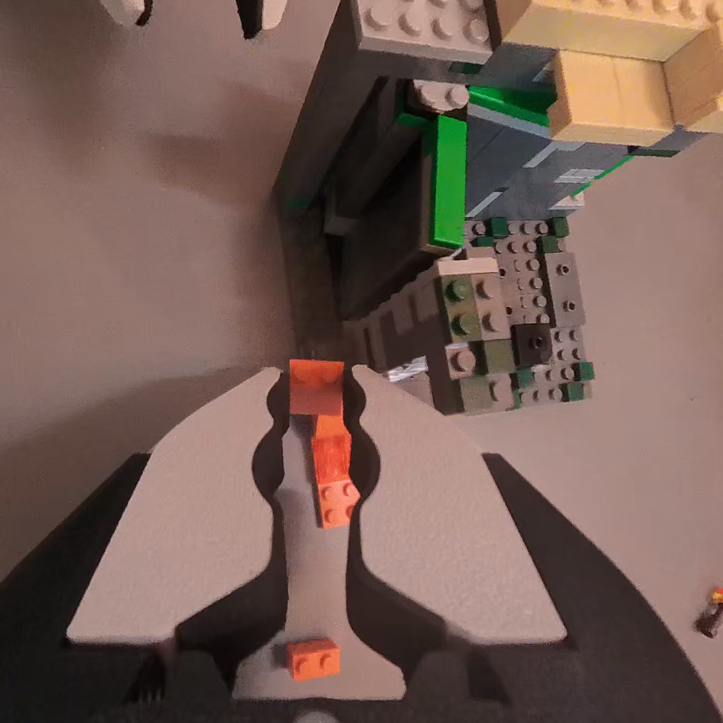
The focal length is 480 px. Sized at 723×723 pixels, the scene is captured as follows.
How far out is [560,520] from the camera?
0.268ft

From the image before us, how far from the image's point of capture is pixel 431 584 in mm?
68

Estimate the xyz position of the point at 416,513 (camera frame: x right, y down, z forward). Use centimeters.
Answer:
(0.9, 2.7, 8.0)

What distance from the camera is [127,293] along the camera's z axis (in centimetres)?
15.7

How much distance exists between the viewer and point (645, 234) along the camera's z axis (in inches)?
10.09

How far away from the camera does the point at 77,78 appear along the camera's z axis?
0.165 metres

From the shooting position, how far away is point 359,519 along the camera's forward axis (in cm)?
7.8

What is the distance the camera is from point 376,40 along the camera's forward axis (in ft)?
0.357

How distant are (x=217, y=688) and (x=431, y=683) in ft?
0.084

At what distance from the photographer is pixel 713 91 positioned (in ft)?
0.414

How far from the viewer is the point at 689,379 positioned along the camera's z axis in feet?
0.819

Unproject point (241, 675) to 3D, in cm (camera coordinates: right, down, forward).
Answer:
(-4.1, 10.6, 14.6)

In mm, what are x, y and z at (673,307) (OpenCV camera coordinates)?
(149, -22, 255)
